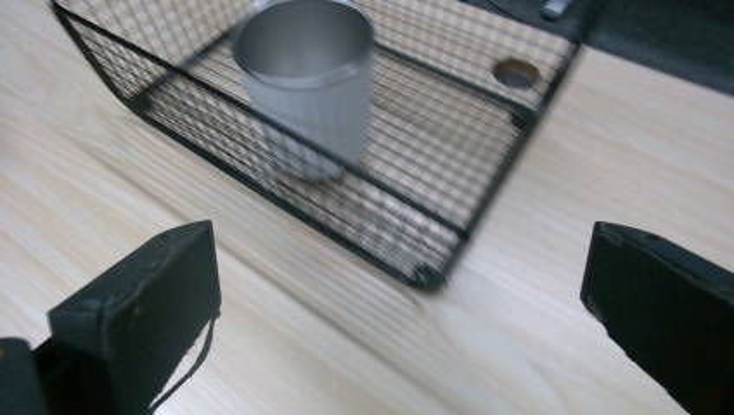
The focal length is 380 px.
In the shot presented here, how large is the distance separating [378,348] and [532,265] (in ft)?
0.410

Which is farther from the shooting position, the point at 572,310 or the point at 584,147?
the point at 584,147

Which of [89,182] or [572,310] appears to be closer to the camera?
[572,310]

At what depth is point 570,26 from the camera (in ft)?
4.420

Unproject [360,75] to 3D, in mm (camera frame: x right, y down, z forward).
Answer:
(-3, -82, 235)

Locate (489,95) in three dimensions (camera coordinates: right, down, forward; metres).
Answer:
(0.116, -0.105, 0.355)

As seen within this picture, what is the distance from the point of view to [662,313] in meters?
0.068

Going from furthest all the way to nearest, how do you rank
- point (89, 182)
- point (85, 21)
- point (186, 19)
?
point (186, 19) → point (89, 182) → point (85, 21)

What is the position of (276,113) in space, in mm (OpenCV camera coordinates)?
(-58, -60, 240)

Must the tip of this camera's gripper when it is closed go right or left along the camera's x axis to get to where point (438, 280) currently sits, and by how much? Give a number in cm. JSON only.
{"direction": "right", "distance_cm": 4.0}

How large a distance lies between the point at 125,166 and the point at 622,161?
1.375 ft

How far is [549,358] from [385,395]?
106 mm

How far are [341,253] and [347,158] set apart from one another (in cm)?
7.2

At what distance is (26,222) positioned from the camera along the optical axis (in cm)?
28.5

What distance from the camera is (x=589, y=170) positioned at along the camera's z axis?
12.37 inches

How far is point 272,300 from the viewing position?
25.5 cm

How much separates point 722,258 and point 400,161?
247 mm

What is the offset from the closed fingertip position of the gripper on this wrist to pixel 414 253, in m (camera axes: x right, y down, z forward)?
(0.026, 0.027, 0.157)

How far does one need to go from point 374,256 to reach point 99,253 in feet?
0.657

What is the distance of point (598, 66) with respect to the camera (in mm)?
381

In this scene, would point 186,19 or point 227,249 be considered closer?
point 227,249

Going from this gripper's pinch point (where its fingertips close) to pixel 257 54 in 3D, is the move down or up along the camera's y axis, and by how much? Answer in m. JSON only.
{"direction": "up", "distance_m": 0.109}

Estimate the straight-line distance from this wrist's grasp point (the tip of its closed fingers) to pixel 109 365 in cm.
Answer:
7.6

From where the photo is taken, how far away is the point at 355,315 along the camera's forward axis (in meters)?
0.250

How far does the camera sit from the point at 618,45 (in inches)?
51.43

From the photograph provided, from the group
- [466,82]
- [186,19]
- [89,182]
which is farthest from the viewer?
[186,19]

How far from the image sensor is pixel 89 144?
32.4cm
